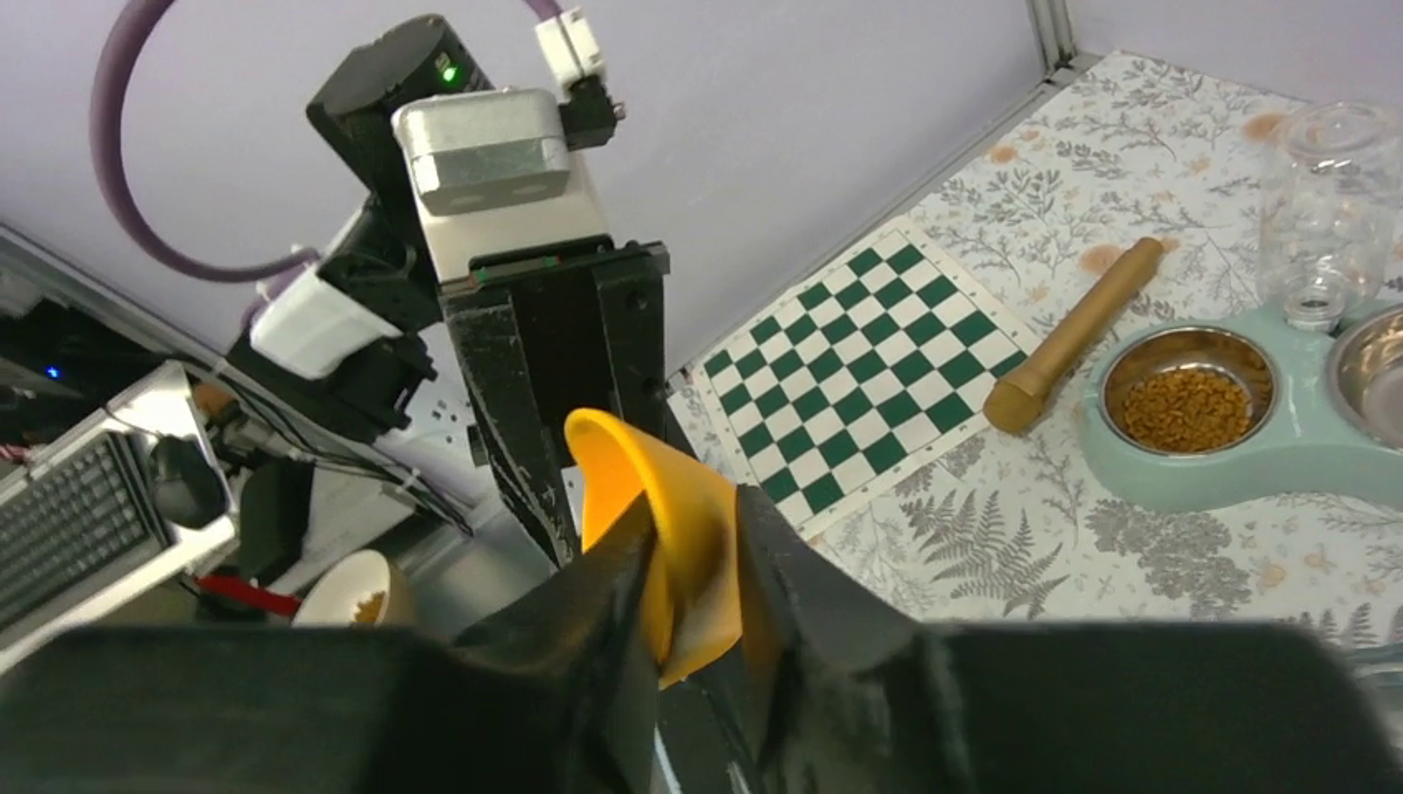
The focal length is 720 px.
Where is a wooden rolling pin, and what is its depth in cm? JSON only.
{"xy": [1015, 404], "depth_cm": 63.6}
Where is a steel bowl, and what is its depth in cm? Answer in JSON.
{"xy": [1210, 348], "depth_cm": 56.7}
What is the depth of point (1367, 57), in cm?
61.6
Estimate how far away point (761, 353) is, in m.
0.892
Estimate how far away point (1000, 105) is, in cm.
96.8
